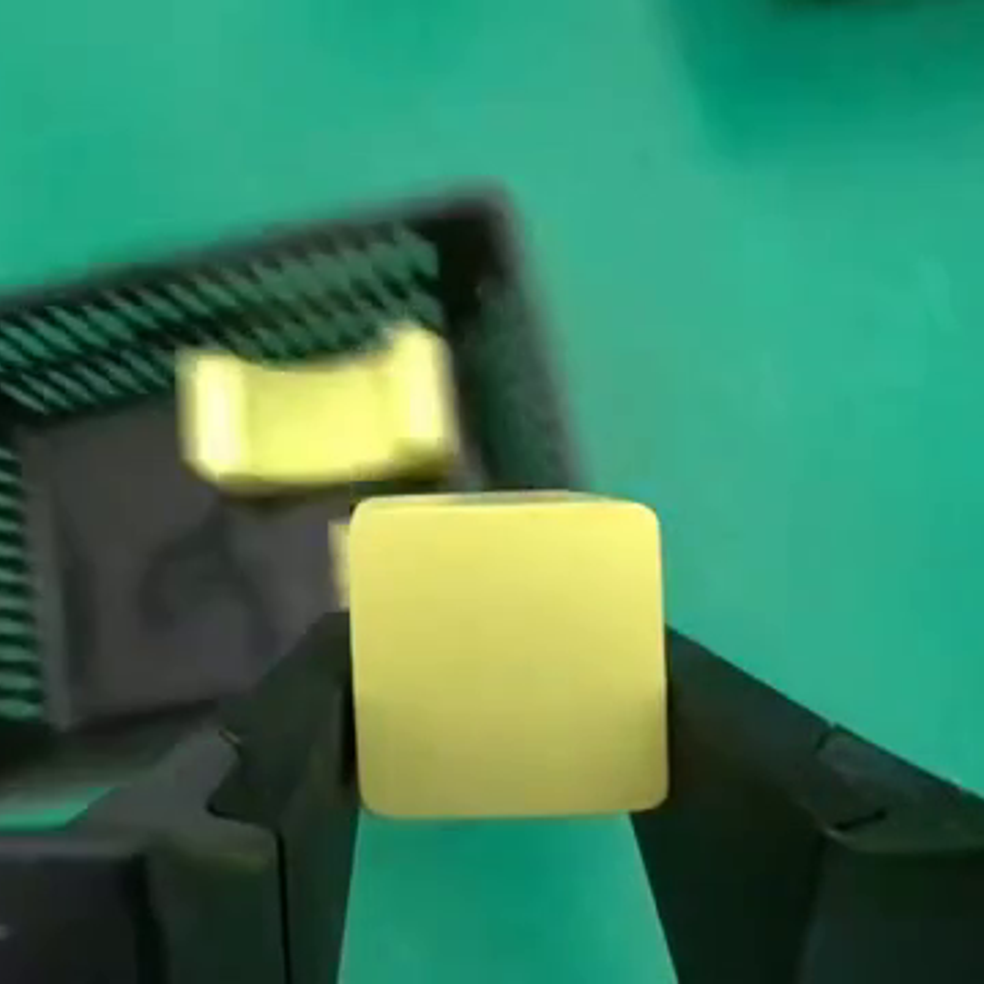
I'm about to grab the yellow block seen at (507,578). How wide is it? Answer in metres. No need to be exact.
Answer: 0.03 metres or so.
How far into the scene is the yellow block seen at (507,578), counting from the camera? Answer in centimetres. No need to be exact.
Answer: Somewhere near 8 centimetres.
